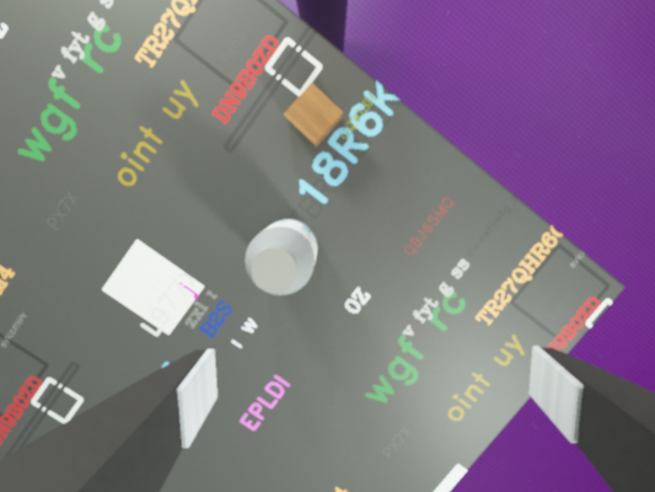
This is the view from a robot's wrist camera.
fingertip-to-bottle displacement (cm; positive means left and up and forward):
[5.0, 0.6, 16.8]
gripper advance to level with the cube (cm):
25.1
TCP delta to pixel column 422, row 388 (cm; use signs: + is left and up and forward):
[-6.6, -14.2, 28.2]
